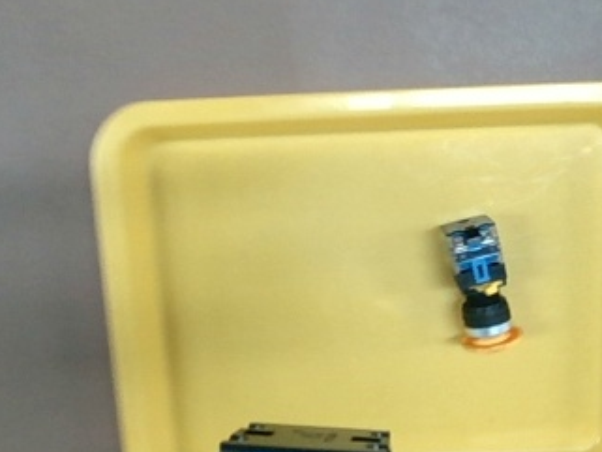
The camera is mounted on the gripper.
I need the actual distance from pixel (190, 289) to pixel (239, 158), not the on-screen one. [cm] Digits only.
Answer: 8.9
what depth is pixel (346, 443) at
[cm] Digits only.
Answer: 14.6
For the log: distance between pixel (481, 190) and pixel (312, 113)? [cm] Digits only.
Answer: 11.5
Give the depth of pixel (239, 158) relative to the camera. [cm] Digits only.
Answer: 45.0
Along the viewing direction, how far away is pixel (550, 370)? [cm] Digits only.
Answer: 45.7
